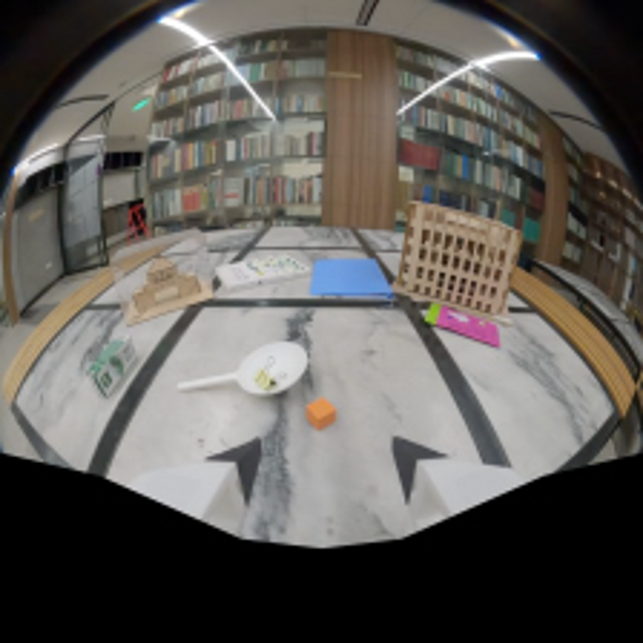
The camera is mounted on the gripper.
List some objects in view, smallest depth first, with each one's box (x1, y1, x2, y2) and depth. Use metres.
1. orange cube: [307, 399, 336, 431], 0.308 m
2. white pan: [178, 342, 307, 396], 0.397 m
3. pink card: [436, 304, 499, 347], 0.530 m
4. wooden lattice model: [393, 201, 522, 324], 0.594 m
5. wooden building model: [132, 258, 201, 316], 0.611 m
6. blue folder: [310, 258, 393, 299], 0.782 m
7. red stand: [126, 204, 149, 244], 3.919 m

